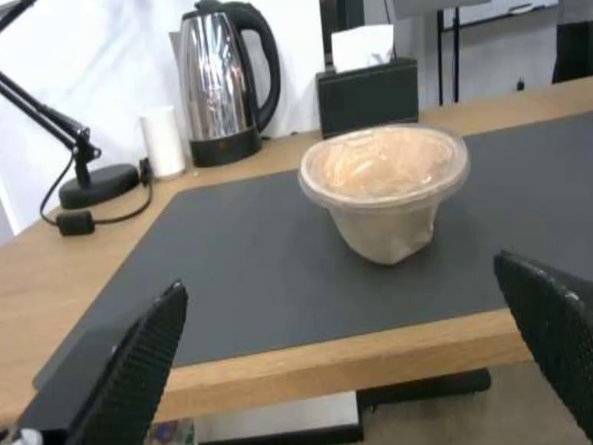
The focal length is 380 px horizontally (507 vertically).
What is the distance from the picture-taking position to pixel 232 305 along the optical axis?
0.332 metres

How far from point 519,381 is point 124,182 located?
136.5 centimetres

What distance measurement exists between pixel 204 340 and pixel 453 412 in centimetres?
120.6

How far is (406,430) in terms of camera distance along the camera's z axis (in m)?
1.220

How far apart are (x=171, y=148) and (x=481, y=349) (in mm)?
627

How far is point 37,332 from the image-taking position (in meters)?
0.360

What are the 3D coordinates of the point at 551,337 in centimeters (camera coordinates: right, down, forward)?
(6.6, 2.2, 9.3)

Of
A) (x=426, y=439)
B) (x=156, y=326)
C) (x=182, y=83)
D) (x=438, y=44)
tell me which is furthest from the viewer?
(x=438, y=44)

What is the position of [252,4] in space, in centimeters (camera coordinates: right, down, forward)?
(-9.5, -34.8, 81.7)

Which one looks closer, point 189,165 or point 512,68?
point 189,165

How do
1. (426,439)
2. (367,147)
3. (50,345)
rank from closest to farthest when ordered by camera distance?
(50,345) → (367,147) → (426,439)

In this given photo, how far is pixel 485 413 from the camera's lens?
1219mm

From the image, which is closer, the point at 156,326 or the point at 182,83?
the point at 156,326

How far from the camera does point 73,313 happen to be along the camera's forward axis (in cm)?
37.6

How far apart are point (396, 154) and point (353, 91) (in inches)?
13.68

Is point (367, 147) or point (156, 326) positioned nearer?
point (156, 326)

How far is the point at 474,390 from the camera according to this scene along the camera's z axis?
1.305 m

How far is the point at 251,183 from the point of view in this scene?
62.1 cm

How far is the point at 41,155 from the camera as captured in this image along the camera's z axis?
93.6cm

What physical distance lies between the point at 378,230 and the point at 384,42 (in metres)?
0.558

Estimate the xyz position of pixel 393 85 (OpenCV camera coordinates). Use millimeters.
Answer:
(192, -200, 739)

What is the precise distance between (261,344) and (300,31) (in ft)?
2.186

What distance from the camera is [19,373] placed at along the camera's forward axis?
1.023 feet
